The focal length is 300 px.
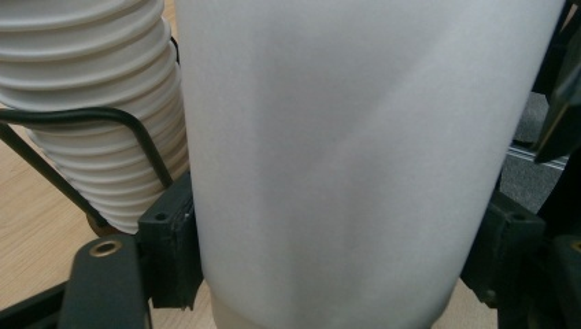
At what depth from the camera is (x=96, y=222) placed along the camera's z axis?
0.22m

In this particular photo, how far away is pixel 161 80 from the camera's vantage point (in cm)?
15.3

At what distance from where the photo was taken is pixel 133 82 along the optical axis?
141 mm

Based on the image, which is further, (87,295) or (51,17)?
(51,17)

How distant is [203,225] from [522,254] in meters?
0.07

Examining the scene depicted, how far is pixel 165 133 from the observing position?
173mm

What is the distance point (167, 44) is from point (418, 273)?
15.8cm

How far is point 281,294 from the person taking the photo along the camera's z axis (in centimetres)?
6.1

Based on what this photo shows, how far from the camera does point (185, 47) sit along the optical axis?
2.04 inches

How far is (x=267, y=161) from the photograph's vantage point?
0.05m

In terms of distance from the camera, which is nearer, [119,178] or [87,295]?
[87,295]

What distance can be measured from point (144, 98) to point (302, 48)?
0.441 feet

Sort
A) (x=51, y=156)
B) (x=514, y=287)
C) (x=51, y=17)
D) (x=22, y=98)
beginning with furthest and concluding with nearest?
(x=51, y=156), (x=22, y=98), (x=51, y=17), (x=514, y=287)

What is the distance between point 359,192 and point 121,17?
13.0 centimetres

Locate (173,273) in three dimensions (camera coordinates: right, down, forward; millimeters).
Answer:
(-27, 25, 69)

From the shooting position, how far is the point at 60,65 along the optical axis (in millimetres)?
121

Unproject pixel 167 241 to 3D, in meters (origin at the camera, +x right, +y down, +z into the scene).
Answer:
(-0.028, 0.017, 0.067)
